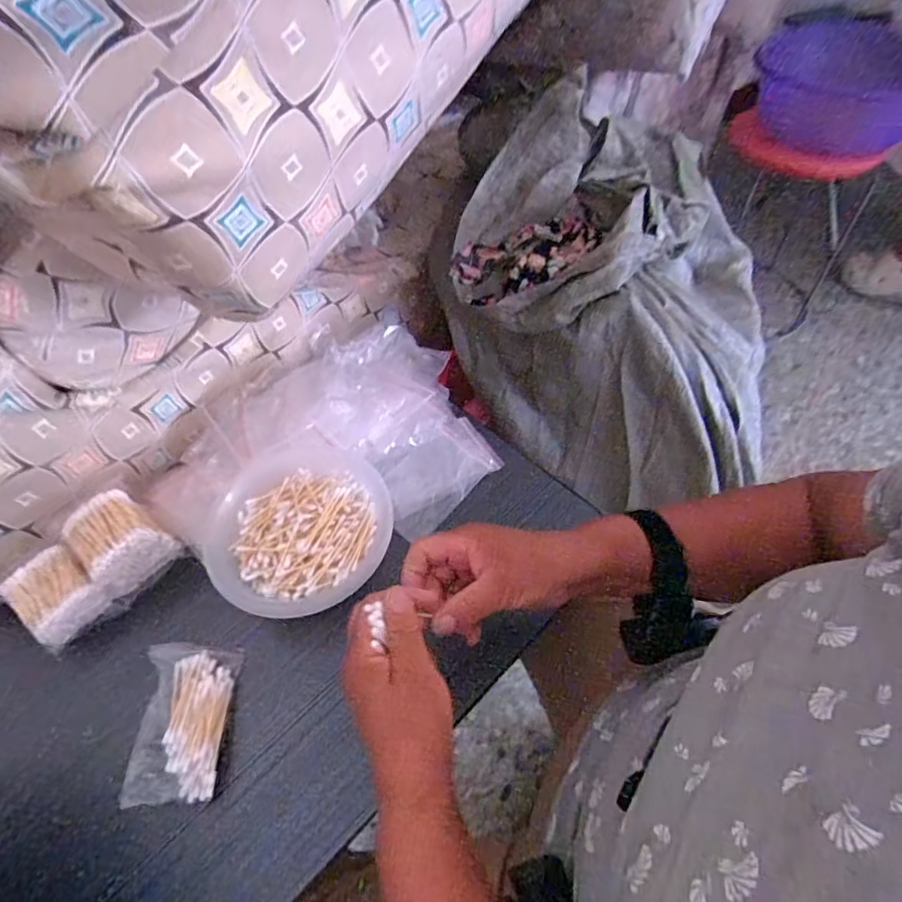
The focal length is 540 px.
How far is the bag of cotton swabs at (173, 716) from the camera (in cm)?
44.7
